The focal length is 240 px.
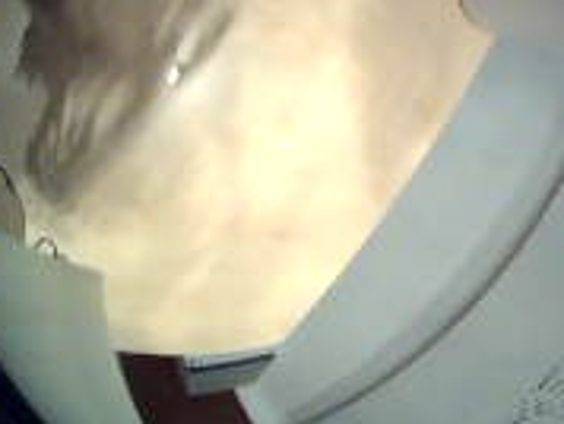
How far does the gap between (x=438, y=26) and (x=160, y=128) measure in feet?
0.757

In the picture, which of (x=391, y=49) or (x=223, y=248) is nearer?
(x=391, y=49)

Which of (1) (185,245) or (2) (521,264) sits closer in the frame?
(1) (185,245)

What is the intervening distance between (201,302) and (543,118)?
81.7 centimetres

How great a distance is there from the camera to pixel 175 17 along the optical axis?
9.2cm

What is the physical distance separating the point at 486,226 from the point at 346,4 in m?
0.673

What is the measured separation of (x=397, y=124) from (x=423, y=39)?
0.084 metres

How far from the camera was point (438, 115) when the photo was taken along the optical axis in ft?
0.677

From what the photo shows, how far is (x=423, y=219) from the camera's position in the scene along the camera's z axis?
65.7cm

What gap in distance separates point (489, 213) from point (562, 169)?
0.237 metres

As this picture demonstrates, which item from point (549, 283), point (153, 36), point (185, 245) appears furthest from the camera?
point (549, 283)

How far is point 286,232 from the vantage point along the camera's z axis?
230mm

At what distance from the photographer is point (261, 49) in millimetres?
115

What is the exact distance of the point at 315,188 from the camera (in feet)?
0.675

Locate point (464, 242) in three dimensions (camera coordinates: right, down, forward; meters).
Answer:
(0.488, 0.121, 0.556)

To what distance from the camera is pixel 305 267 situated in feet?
0.940

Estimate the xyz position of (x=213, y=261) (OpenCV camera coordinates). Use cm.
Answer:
(-6.0, 4.4, 22.1)

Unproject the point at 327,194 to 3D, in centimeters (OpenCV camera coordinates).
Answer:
(4.1, -1.5, 21.7)

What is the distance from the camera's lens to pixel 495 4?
0.270 ft

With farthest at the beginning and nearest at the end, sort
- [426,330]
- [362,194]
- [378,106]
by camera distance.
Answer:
[426,330]
[362,194]
[378,106]

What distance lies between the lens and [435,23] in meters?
0.126

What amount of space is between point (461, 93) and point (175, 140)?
29.0 cm

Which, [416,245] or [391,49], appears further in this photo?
[416,245]
